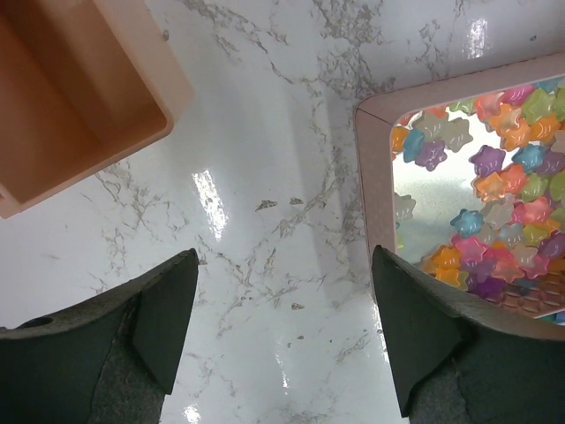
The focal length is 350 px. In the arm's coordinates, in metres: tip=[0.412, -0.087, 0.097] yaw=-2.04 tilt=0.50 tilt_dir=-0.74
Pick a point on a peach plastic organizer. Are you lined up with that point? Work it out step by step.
Peach plastic organizer: at (97, 87)
Where the gripper would land: (266, 192)
Gap right in the picture ≈ -0.089 m
Gap up in the picture ≈ 0.067 m
Picture right, in the arm's axes = (cos(yaw), sin(yaw)) = (cos(-2.04), sin(-2.04)) = (-0.452, -0.892)
Picture up, in the arm's axes = (-sin(yaw), cos(yaw)) = (0.892, -0.452)
Move = gap right * picture right + gap up * picture up = -0.089 * (-0.452, -0.892) + 0.067 * (0.892, -0.452) = (0.100, 0.049) m
New position = tip + move = (0.412, -0.087) + (0.100, 0.049) = (0.512, -0.038) m
Distance to move = sqrt(0.100^2 + 0.049^2) = 0.111 m
Lined up (within 0.02 m)? 0.111 >= 0.02, so no
